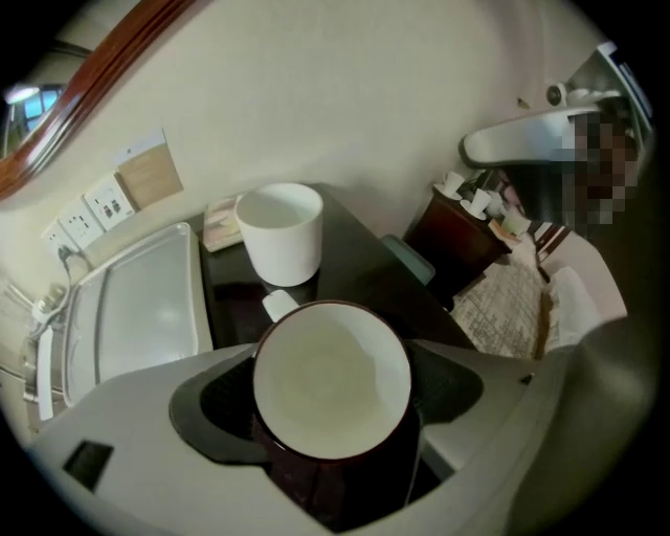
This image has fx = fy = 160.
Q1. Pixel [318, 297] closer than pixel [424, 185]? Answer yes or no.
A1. Yes

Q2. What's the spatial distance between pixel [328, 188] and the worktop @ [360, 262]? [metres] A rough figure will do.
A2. About 0.28 m

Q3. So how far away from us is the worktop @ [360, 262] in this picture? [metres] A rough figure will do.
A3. About 0.23 m

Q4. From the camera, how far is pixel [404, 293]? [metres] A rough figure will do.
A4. About 0.20 m

